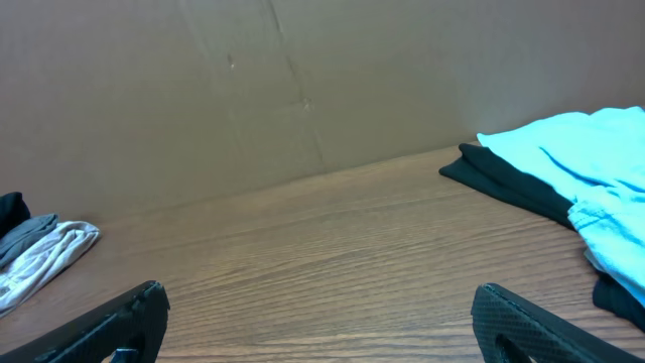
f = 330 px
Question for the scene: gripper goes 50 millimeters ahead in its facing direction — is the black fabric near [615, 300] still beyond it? yes
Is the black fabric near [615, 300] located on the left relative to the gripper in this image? no
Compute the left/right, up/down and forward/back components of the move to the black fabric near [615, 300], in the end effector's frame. 231 millimeters right, 121 millimeters down and 122 millimeters forward
